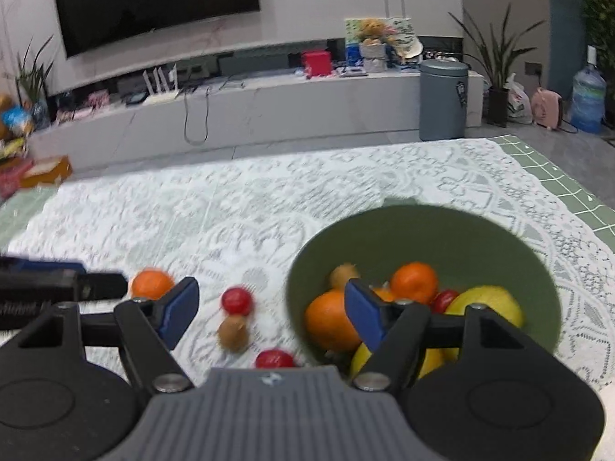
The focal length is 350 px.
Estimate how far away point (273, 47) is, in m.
1.834
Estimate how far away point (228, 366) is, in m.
0.263
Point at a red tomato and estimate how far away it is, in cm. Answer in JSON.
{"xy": [238, 302], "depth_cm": 30.0}
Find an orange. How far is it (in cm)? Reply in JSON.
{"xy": [329, 327], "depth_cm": 21.9}
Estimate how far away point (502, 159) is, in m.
0.504
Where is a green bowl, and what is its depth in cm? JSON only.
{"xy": [469, 253], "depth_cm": 26.4}
